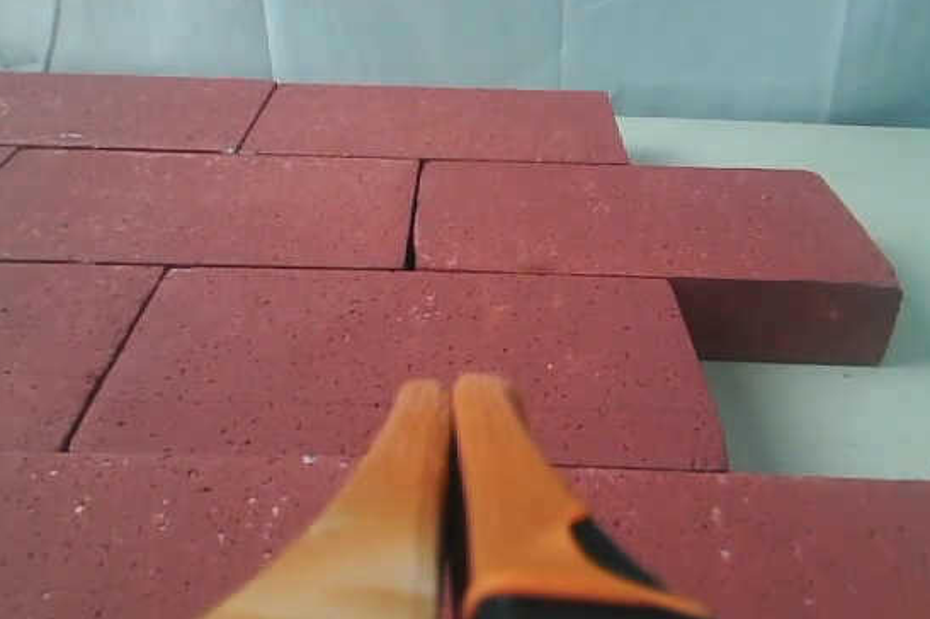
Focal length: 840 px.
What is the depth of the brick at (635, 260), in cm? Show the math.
True span ~ 23.1 cm
Edges: (416, 254), (892, 269)
Span in the image = sqrt((892 - 416)**2 + (269 - 254)**2) = 476 px
Distance from the camera = focal length * true span / span in the image = 840 * 23.1 / 476 = 40.8 cm
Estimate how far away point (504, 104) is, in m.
0.579
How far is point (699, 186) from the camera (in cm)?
47.7
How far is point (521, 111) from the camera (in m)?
0.568
